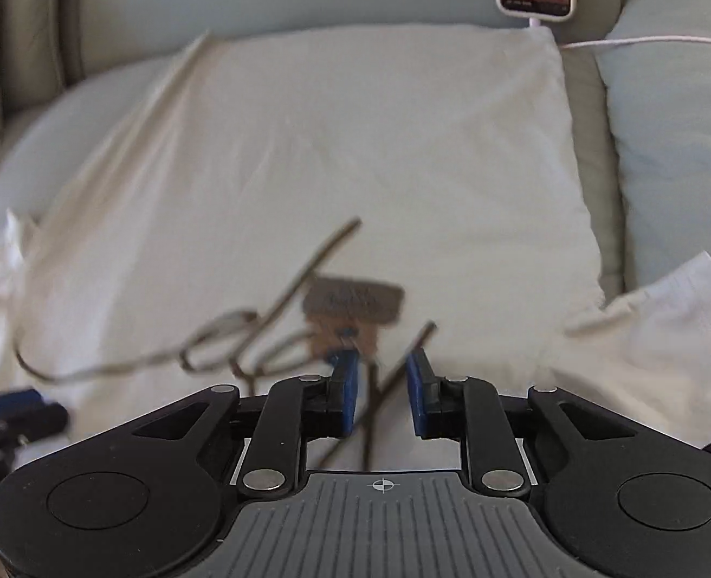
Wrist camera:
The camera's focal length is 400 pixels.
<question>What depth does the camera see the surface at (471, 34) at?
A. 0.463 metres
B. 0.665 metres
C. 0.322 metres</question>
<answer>C</answer>
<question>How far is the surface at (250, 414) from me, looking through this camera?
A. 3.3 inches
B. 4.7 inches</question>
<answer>A</answer>
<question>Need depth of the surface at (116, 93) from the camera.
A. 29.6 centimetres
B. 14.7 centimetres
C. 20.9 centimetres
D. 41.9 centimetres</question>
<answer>D</answer>
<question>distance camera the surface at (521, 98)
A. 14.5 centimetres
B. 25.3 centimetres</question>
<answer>B</answer>
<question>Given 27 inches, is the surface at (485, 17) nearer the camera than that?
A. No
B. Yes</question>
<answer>B</answer>
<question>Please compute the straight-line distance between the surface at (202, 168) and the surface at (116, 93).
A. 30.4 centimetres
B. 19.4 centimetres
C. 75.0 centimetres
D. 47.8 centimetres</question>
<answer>A</answer>
